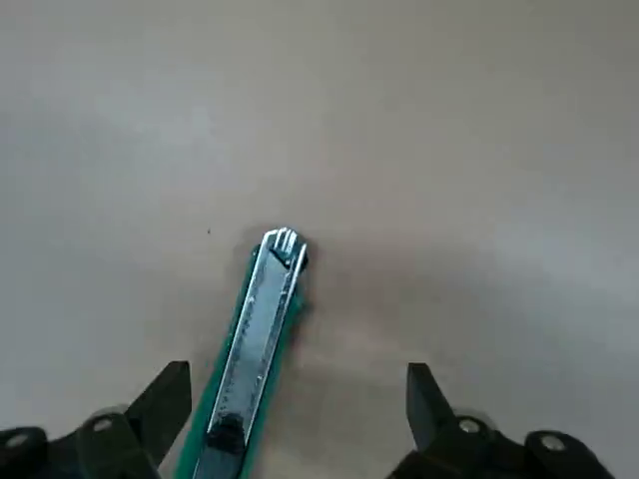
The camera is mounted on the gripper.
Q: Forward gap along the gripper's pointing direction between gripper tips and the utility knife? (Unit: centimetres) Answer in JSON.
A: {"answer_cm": 2.6}
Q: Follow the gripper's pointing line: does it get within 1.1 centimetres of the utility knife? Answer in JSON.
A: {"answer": false}
